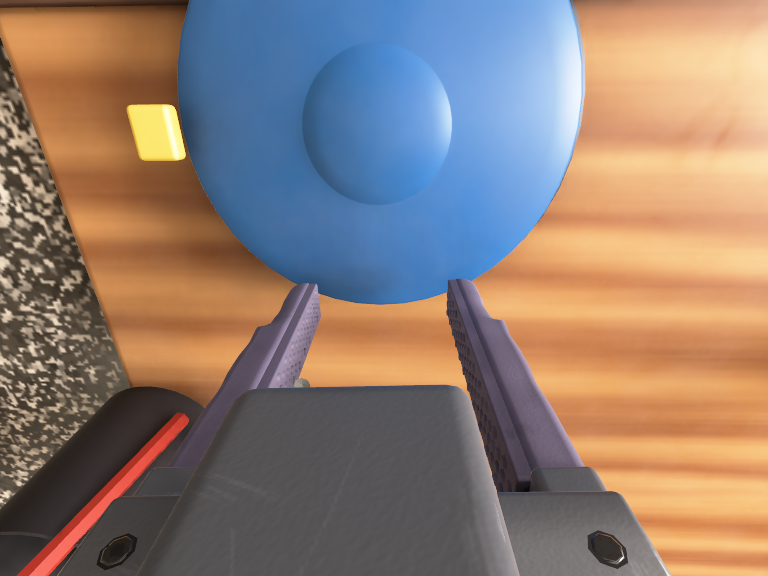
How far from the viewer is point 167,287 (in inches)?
8.97

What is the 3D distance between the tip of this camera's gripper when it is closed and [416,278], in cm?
2.5

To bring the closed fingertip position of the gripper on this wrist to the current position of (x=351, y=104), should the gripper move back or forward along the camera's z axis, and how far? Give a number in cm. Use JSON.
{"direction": "back", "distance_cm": 2.4}

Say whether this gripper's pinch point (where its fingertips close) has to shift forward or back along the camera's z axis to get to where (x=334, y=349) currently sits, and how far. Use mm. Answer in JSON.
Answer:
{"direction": "forward", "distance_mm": 75}

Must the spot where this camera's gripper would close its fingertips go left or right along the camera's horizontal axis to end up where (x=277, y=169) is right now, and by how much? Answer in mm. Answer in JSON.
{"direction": "left", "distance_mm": 45}

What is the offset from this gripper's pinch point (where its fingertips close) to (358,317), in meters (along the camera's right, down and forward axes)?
(-0.015, 0.014, 0.065)

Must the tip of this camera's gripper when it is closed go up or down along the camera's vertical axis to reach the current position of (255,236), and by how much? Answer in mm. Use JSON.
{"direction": "up", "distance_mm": 29}

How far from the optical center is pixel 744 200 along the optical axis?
0.198m

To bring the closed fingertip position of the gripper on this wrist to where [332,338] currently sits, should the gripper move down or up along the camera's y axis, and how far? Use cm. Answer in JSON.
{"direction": "down", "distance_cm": 2.8}

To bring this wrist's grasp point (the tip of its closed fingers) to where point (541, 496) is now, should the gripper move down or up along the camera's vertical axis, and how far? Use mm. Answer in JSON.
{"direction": "down", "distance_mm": 27}

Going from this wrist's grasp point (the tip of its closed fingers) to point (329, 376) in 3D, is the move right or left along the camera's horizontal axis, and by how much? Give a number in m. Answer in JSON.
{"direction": "left", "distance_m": 0.036}

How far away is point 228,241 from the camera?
0.214 metres

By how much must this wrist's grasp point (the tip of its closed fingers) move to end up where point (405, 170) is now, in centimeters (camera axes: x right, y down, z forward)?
(0.9, -5.3, -1.4)

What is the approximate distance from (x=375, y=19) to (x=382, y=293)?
11.4cm

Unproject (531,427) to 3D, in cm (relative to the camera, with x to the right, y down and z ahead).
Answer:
(3.3, 3.1, 8.3)

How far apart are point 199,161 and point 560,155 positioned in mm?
157

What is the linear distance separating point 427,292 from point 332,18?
0.121 metres

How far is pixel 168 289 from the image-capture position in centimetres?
22.8

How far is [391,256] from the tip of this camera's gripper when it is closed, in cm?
2.2

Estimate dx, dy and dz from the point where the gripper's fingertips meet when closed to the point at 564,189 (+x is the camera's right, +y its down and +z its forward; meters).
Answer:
(0.095, -0.056, 0.029)
